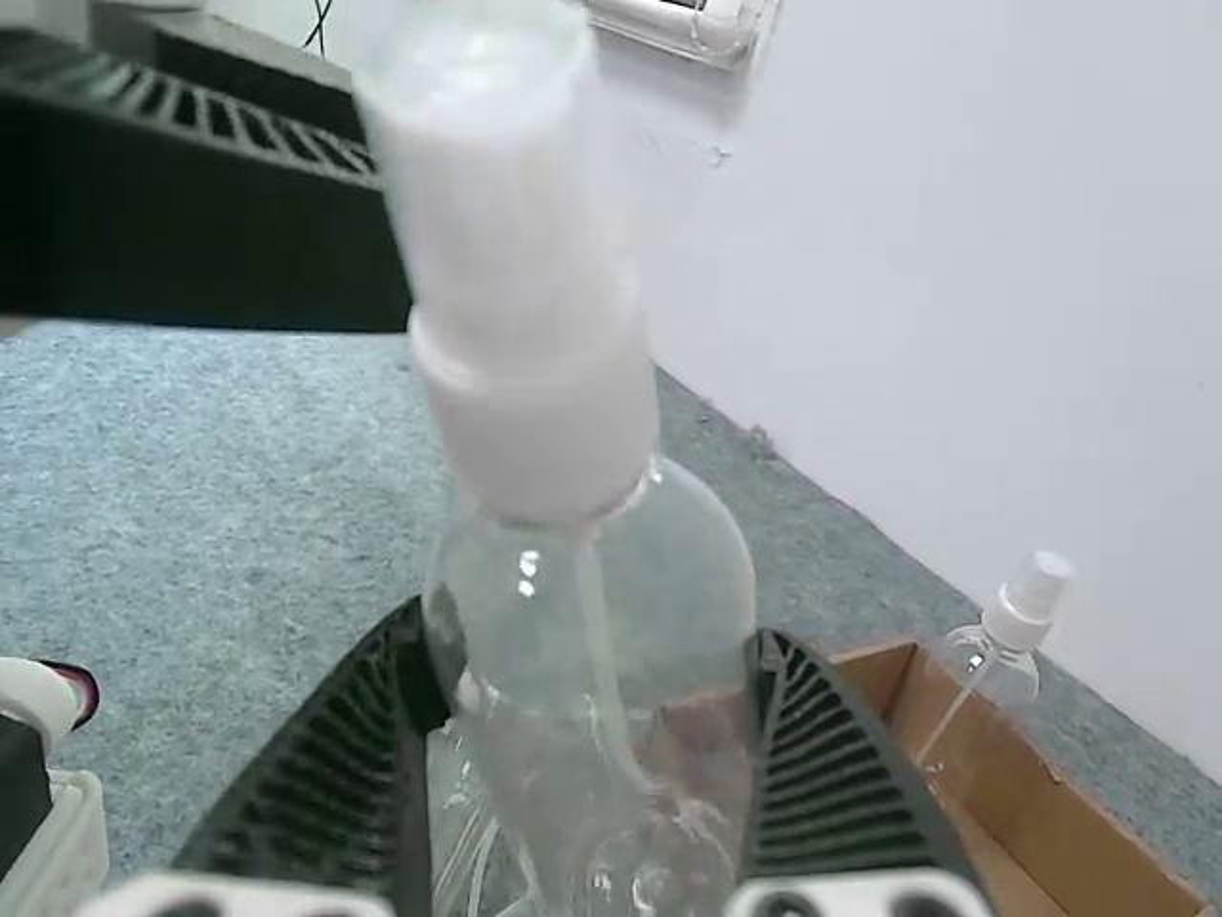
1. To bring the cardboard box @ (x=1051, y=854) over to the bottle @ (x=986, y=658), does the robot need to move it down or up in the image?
up
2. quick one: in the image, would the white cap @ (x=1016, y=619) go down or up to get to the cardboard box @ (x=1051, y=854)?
down
